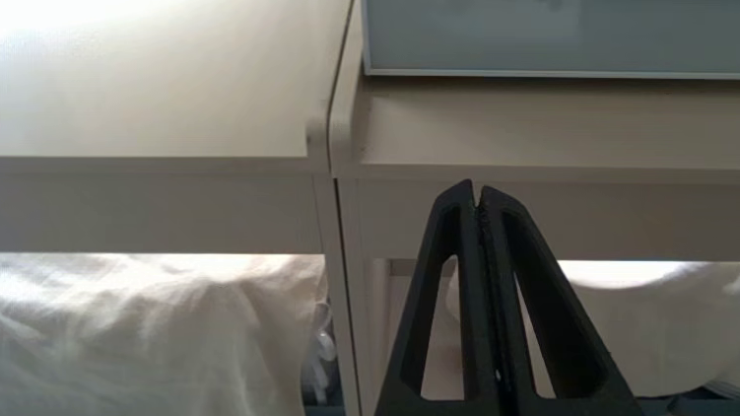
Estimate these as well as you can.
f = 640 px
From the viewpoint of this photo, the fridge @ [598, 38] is 0.483 m away.
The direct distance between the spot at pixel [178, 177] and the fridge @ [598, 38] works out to 0.328 m.
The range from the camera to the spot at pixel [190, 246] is 0.520 m.
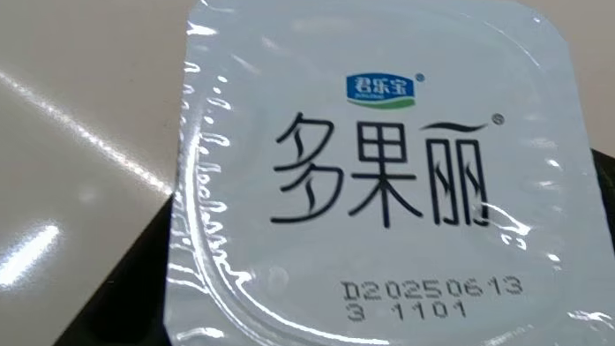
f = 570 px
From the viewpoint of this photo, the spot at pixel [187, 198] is 0.082 m away.
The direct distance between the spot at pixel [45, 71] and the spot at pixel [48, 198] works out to 0.041 m.
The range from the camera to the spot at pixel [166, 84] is 0.172 m.
